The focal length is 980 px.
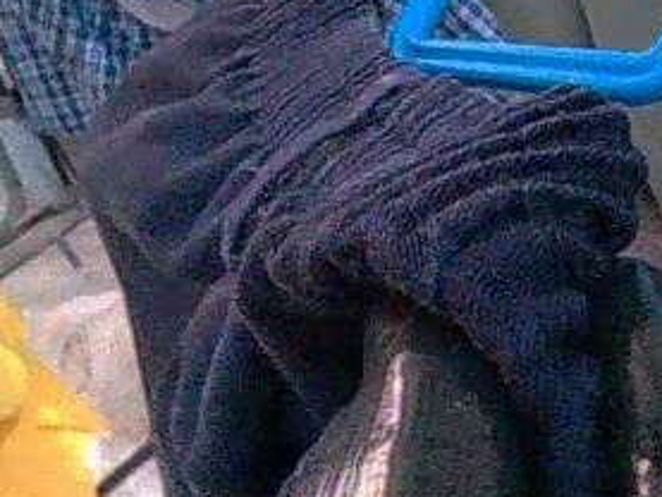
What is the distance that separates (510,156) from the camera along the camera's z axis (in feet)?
0.265

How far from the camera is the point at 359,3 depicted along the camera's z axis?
7.11 inches

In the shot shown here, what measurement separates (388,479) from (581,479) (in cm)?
1.4

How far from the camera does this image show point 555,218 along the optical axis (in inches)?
3.03

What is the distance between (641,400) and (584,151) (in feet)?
0.088

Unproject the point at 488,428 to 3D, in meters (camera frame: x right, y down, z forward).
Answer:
(0.011, 0.012, 0.064)

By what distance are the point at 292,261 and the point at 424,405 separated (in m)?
0.031

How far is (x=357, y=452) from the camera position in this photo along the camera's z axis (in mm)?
64

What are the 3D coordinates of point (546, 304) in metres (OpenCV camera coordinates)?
(0.016, 0.004, 0.071)

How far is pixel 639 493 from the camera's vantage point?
0.060 metres

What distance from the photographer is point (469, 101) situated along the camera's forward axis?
127mm

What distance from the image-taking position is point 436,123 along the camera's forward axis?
0.125m

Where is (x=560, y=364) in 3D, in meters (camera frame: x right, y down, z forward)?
(0.017, 0.008, 0.068)

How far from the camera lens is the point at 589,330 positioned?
0.240 feet

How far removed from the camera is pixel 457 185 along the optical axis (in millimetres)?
78
